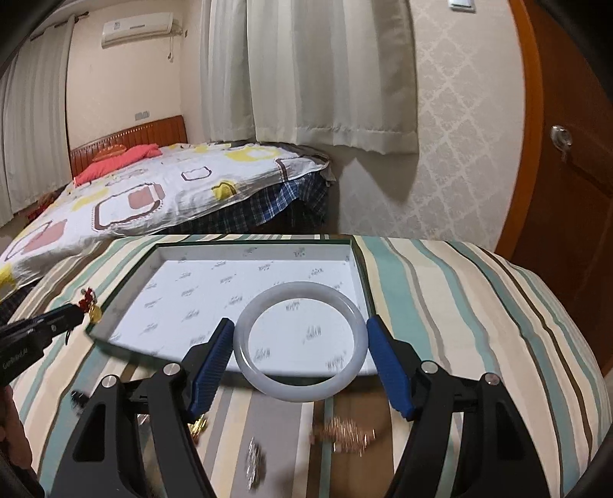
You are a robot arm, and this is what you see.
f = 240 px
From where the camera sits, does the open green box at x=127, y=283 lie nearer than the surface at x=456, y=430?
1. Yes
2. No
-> 2.
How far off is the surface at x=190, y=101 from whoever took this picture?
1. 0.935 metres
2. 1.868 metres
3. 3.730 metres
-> 2.
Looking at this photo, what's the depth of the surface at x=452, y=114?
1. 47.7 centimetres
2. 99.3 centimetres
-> 1.
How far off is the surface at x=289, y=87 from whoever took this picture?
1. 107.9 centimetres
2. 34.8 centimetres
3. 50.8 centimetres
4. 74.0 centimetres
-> 4.
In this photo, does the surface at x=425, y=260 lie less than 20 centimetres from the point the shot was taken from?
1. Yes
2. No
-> 2.
